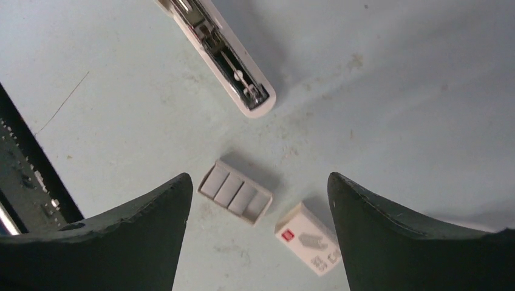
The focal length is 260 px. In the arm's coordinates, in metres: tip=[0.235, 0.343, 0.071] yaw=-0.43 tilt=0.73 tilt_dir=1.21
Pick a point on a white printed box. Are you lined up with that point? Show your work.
White printed box: at (303, 233)
Spot straight below the gripper: (264, 155)
Gap right in the image ≈ 0.031 m
Gap up in the image ≈ -0.061 m
Image right, in the arm's axes = (cos(yaw), sin(yaw)) = (cos(-0.43), sin(-0.43)) = (0.909, -0.417)
Image up, in the arm's axes = (-sin(yaw), cos(yaw)) = (0.417, 0.909)
Move = gap right × image right + gap up × image up = 0.031 × (0.909, -0.417) + (-0.061) × (0.417, 0.909) = (0.003, -0.068) m
Goal = tip + move = (0.235, 0.343) + (0.003, -0.068) = (0.238, 0.275) m
Length of the move = √(0.003² + (-0.068)²) = 0.068 m
Lined up (within 0.02 m)? 0.068 ≥ 0.02, so no
